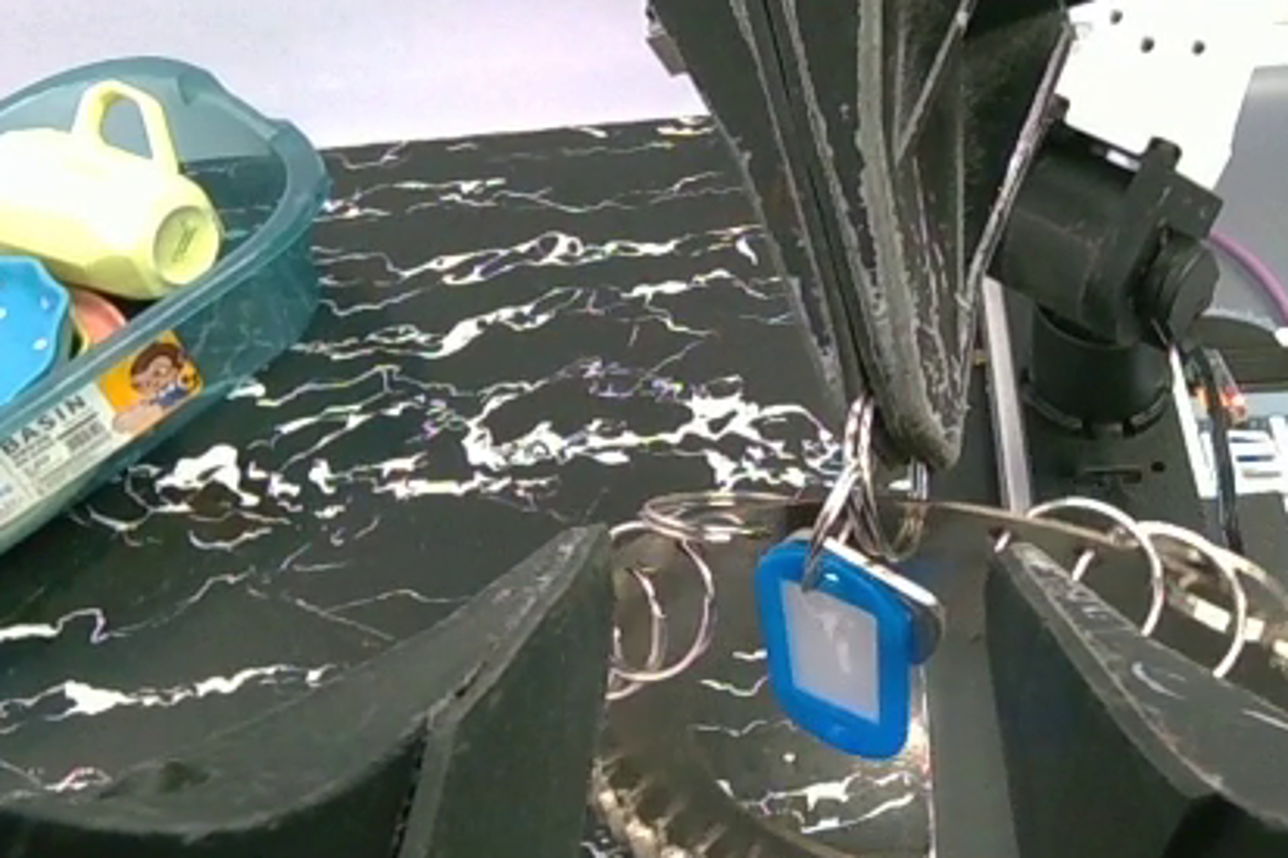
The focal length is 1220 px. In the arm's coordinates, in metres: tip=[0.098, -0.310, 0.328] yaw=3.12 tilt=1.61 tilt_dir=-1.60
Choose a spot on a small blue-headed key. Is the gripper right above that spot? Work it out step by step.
Small blue-headed key: at (849, 631)
Where the gripper would land: (803, 594)
Offset right in the image ≈ 0.005 m
Offset up in the image ≈ -0.003 m
Image right, in the arm's axes = (cos(yaw), sin(yaw)) = (cos(3.12), sin(3.12)) = (-1.000, 0.022)
Image up, in the arm's axes = (-sin(yaw), cos(yaw)) = (-0.022, -1.000)
Move = offset right · image right + offset up · image up = 0.005 · (-1.000, 0.022) + (-0.003) · (-0.022, -1.000) = (-0.005, 0.003) m
Goal = tip + move = (0.098, -0.310) + (-0.005, 0.003) = (0.093, -0.307) m
Distance to move = √((-0.005)² + 0.003²) = 0.006 m
Lined up (within 0.02 m)? 0.006 < 0.02, so yes
